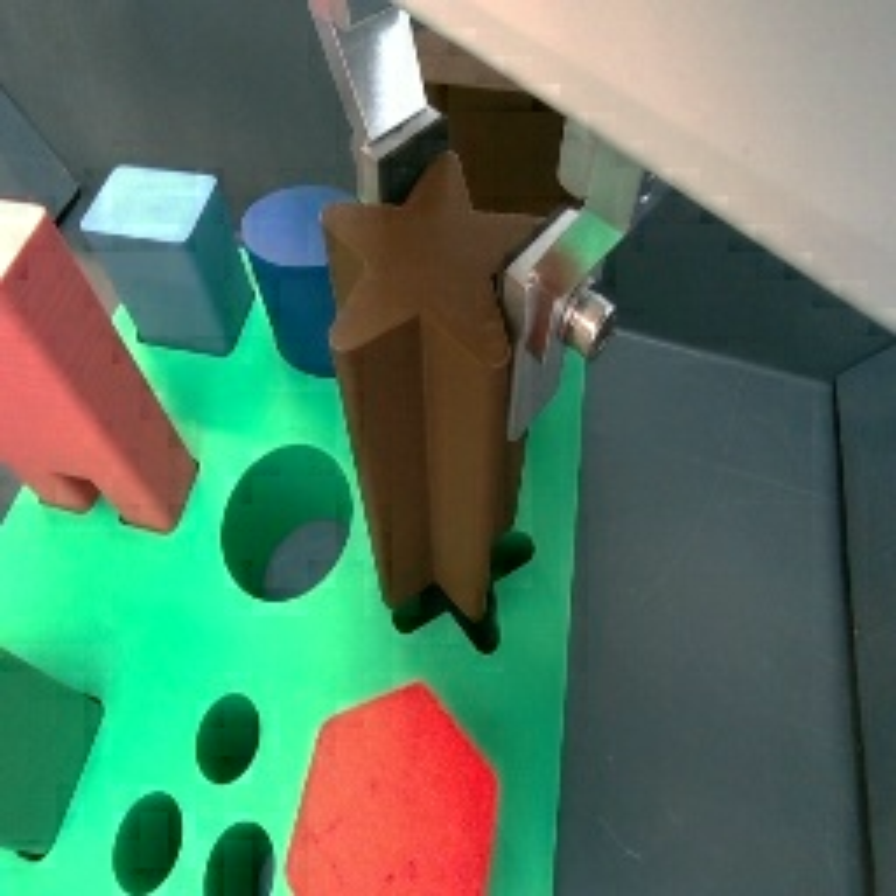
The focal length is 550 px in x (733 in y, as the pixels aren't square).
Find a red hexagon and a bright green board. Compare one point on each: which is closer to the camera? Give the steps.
Red hexagon: at (397, 799), depth ≈ 12.5 cm
Bright green board: at (159, 631), depth ≈ 19.9 cm
Depths: 12.5 < 19.9
Closer to the camera: red hexagon
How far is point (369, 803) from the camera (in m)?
0.125
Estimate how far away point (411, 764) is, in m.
0.128
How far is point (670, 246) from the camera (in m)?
0.273
